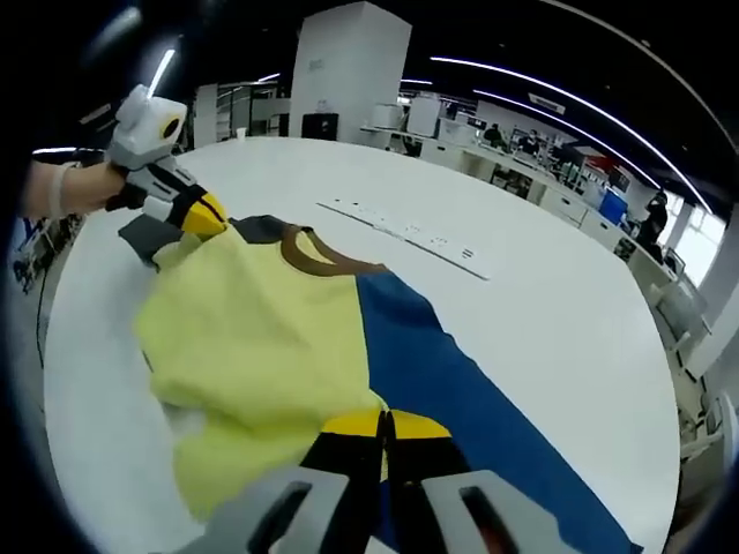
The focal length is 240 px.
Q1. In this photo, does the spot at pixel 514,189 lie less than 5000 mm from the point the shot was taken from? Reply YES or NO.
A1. YES.

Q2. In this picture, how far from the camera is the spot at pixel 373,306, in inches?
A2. Its depth is about 7.9 in.

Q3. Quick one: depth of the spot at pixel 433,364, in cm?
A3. Estimated at 17.3 cm.

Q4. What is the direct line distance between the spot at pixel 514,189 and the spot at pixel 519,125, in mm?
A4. Estimated: 2584 mm.

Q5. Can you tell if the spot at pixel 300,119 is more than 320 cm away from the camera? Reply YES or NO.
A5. NO.

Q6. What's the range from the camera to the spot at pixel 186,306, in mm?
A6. The spot at pixel 186,306 sits about 148 mm away.

